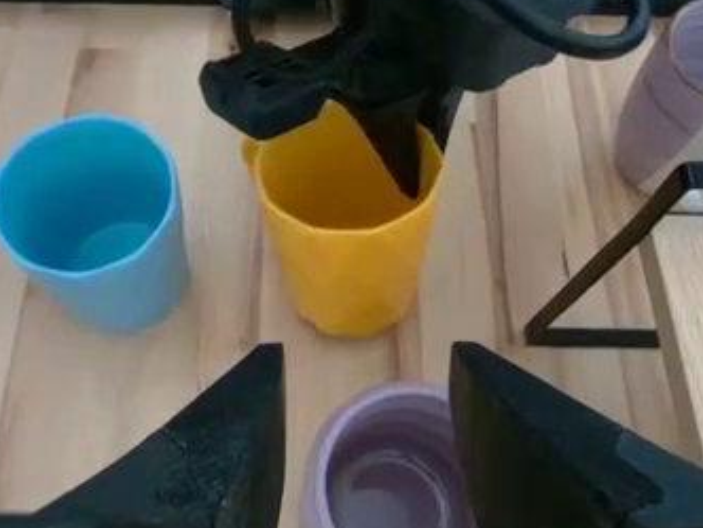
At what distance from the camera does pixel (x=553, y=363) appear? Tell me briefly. 402 millimetres or so.
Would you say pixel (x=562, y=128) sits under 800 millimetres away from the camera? yes
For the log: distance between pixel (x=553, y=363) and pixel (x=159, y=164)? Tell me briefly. It's about 245 millimetres.
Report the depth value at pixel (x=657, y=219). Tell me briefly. It's about 267 millimetres away.
